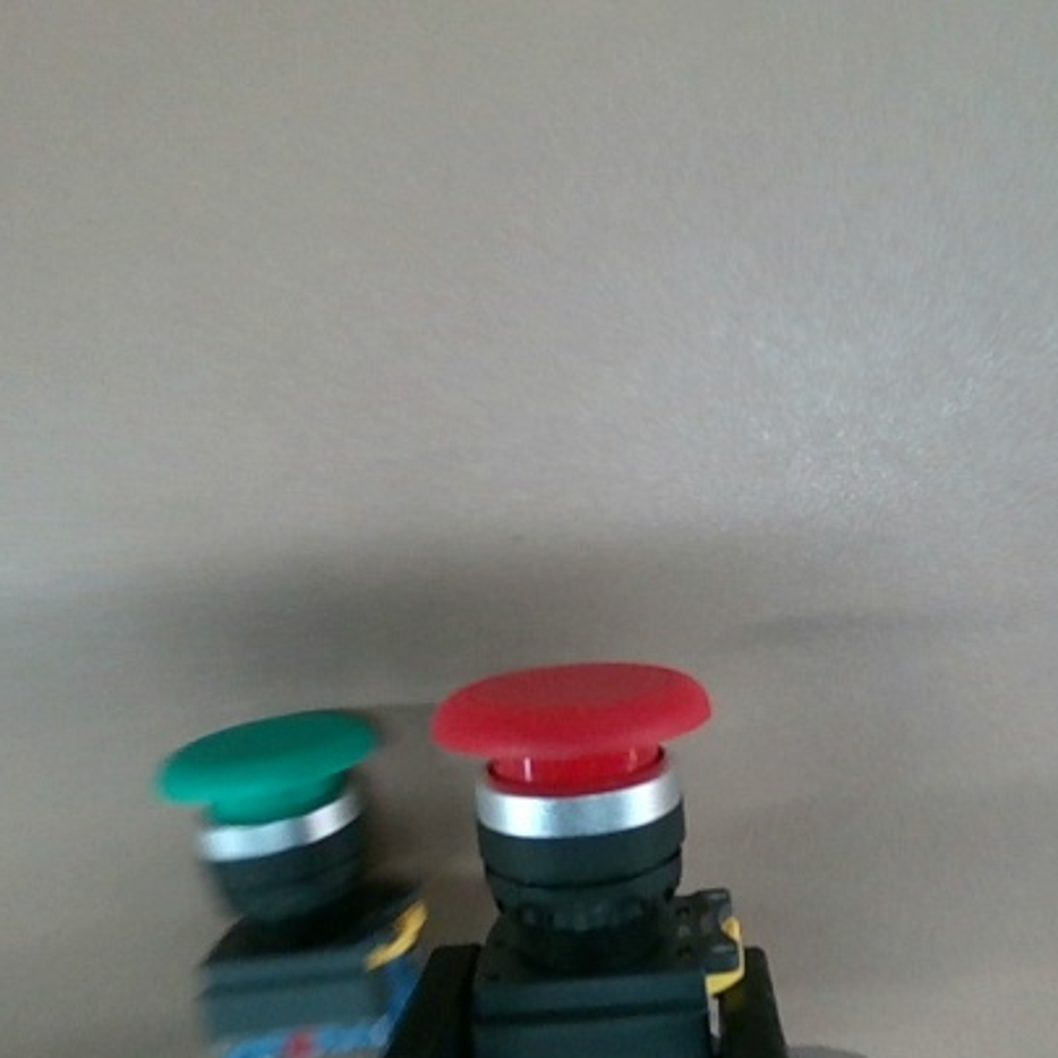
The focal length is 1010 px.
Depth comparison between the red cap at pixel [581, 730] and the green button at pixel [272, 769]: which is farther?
the green button
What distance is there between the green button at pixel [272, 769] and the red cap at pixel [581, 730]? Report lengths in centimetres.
7.6 cm
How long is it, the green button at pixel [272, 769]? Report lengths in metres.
0.037 m
